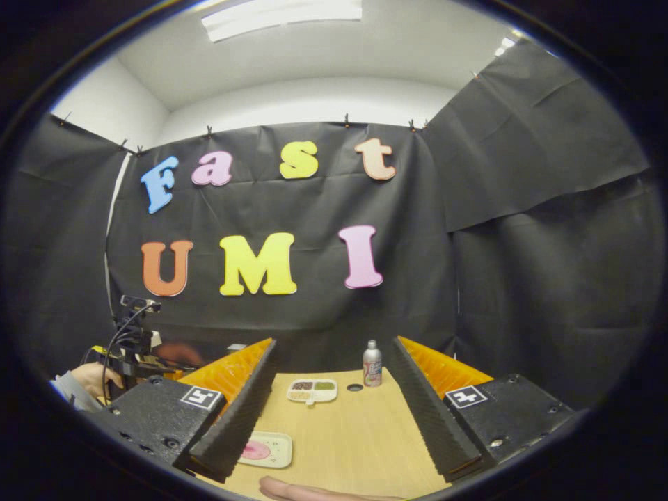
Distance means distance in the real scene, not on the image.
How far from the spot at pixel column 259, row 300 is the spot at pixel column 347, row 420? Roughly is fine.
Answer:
66 cm
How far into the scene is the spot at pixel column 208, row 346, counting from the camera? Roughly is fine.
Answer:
84 cm
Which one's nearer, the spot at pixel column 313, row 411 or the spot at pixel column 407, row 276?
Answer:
the spot at pixel column 313, row 411
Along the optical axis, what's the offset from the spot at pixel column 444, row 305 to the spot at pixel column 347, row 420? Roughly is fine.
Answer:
-48 cm
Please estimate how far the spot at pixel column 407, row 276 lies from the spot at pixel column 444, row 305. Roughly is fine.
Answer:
23 cm
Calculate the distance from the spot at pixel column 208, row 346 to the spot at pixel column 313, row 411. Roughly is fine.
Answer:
64 cm
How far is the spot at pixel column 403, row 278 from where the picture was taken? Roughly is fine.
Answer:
96 cm
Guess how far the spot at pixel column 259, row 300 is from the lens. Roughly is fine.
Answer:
91 cm
